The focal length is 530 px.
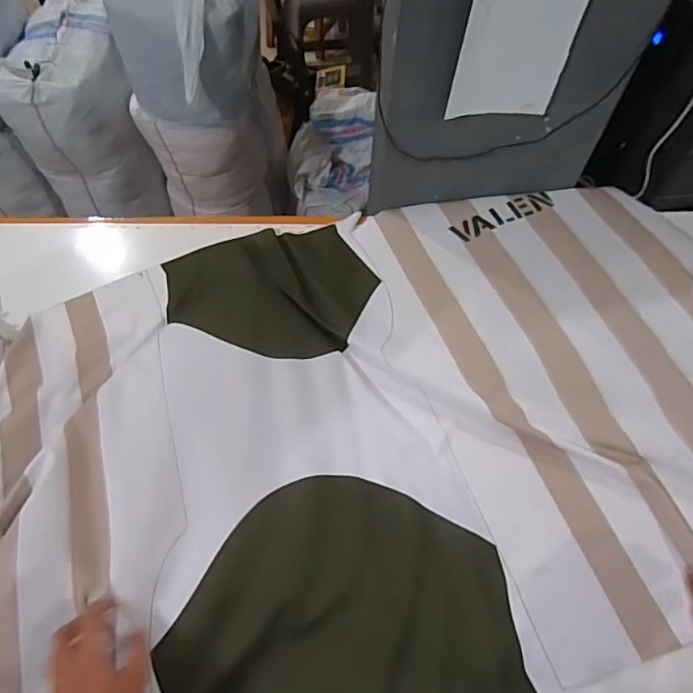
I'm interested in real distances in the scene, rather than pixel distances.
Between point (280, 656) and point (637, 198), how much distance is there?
865 mm

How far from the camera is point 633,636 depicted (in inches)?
25.70

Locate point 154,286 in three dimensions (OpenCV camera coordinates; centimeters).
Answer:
(-32.9, -10.2, 86.3)

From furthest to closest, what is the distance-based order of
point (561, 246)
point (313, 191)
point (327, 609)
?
1. point (313, 191)
2. point (561, 246)
3. point (327, 609)

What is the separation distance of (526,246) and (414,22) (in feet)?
1.23

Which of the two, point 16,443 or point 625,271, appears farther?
point 625,271

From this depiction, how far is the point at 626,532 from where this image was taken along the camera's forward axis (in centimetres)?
70.5

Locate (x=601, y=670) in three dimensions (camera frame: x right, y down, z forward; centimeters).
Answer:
(27.8, 35.9, 64.1)

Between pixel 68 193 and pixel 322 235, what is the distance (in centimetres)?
103.1

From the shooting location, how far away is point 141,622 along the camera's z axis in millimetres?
591

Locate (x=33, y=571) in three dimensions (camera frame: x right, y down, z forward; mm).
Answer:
(-358, 256, 579)

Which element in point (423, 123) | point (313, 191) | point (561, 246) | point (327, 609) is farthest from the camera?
point (313, 191)

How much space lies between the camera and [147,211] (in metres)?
1.51

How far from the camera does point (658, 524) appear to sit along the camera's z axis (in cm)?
70.4

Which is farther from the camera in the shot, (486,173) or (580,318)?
(486,173)

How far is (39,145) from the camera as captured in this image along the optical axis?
1.32 m

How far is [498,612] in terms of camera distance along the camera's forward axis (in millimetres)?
656

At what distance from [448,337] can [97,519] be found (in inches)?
21.27

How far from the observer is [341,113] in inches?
66.75

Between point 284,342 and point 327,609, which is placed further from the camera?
point 284,342

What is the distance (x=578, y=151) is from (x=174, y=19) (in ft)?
2.87

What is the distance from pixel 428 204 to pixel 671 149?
1.186 feet

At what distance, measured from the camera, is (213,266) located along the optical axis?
876 millimetres
